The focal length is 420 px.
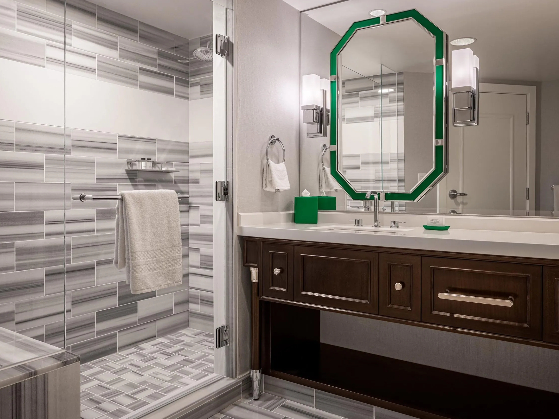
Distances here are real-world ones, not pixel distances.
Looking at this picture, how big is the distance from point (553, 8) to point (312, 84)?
1.26 metres

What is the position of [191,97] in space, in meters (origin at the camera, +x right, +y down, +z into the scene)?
(-0.44, -0.56, 2.13)

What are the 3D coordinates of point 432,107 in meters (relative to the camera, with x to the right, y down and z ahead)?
(0.83, -0.55, 2.26)

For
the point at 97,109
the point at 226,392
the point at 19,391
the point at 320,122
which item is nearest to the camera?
the point at 19,391

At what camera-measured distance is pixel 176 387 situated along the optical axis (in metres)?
2.13

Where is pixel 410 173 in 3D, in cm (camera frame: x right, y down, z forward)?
(74, -20, 235)

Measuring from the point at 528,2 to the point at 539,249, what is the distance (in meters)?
1.27

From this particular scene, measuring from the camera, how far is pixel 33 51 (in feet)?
4.88

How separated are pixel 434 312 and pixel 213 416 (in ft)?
3.96

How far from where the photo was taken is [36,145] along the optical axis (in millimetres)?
1501

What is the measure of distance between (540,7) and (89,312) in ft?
8.22

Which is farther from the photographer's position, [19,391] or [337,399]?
[337,399]

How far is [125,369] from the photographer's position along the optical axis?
2179 millimetres

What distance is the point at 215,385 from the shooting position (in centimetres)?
218

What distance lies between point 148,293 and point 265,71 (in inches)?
53.8

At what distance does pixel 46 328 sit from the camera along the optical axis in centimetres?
150

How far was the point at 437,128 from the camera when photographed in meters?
2.24

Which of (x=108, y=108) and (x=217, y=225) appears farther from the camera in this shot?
(x=217, y=225)

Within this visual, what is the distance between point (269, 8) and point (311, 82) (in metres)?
0.48

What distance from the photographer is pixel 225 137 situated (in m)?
2.23

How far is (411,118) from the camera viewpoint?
234 centimetres

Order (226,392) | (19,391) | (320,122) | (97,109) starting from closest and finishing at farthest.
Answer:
(19,391) < (97,109) < (226,392) < (320,122)

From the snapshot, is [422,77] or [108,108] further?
[422,77]
